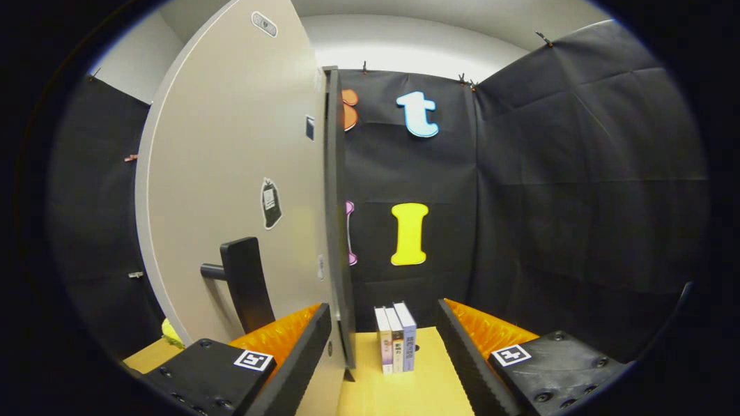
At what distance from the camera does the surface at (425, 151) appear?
90.9 cm
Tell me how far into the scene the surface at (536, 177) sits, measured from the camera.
69.1 cm
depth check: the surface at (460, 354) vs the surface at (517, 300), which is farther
the surface at (517, 300)
